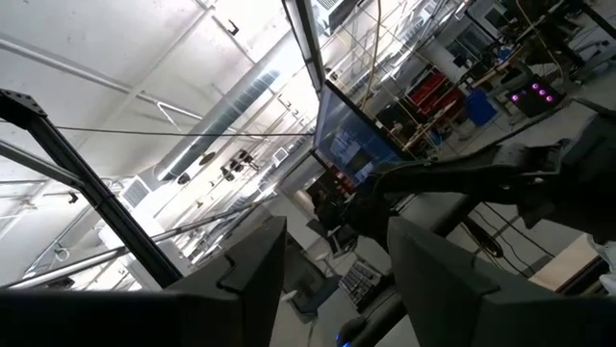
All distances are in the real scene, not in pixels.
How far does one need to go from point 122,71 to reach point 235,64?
136.8cm

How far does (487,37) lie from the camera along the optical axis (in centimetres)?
456.6

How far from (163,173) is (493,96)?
4869mm

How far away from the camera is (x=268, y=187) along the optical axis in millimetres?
5013

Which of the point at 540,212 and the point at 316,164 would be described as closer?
the point at 540,212

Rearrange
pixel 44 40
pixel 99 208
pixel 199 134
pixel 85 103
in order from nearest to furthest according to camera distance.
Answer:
pixel 99 208
pixel 44 40
pixel 85 103
pixel 199 134

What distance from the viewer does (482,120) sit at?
5.107 metres

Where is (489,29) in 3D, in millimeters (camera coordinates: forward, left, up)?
(4435, -2593, 2076)

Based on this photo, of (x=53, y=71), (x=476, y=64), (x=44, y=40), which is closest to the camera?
(x=44, y=40)

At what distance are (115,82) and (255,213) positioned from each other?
9.348 ft

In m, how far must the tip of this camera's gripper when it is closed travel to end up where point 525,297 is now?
0.061

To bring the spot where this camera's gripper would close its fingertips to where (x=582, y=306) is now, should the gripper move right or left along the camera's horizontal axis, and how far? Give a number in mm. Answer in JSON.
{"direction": "right", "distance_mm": 23}

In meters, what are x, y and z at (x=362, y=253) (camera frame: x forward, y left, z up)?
(1.488, -0.258, -0.376)

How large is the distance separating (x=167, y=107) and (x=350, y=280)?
284.5 centimetres

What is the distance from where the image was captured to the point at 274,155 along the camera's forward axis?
5.088 meters

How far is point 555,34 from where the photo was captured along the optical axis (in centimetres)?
384.8

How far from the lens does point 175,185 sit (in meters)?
3.853

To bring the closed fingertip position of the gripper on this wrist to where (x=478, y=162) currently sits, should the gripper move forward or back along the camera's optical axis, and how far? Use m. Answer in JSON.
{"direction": "forward", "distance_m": 0.289}

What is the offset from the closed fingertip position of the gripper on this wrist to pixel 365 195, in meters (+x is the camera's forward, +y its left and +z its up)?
(0.410, -0.084, -0.015)

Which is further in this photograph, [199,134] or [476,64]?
[476,64]

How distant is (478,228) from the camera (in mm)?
1383

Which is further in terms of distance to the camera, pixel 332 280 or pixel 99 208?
pixel 332 280

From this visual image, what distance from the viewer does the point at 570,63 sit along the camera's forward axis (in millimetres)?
3957

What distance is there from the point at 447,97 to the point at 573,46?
1609 mm

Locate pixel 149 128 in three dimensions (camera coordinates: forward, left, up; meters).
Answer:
(3.393, 1.725, 0.502)

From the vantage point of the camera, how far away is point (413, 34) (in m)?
4.865

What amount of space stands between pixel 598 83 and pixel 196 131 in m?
4.617
